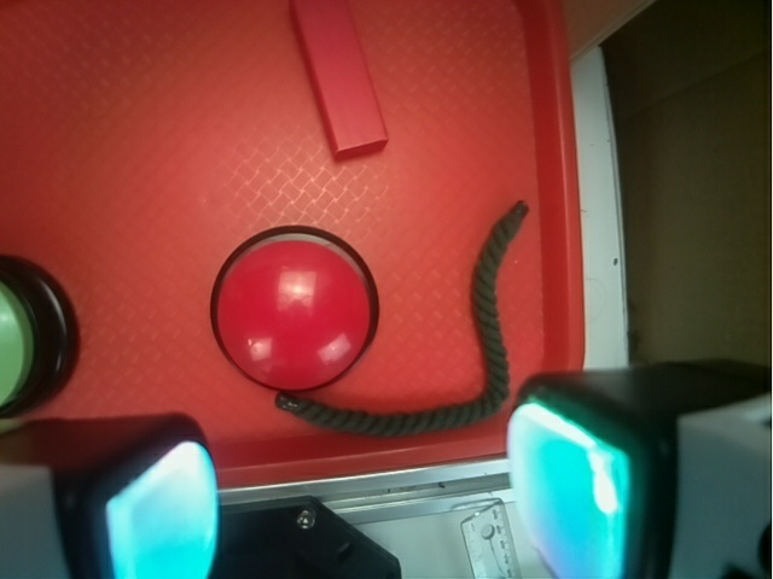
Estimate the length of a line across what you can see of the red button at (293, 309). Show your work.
Actual span ≈ 7.5 cm
Opposite edges: (213, 309), (377, 309)
Span in the image = 377 - 213 = 164 px
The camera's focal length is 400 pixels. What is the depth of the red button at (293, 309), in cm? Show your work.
Depth = focal length * actual span / span in the image = 400 * 7.5 / 164 = 18.3 cm
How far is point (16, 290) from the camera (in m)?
0.169
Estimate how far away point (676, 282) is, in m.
0.220
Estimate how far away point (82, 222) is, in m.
0.194
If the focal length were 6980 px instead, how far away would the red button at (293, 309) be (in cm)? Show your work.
Depth = focal length * actual span / span in the image = 6980 * 7.5 / 164 = 319.2 cm
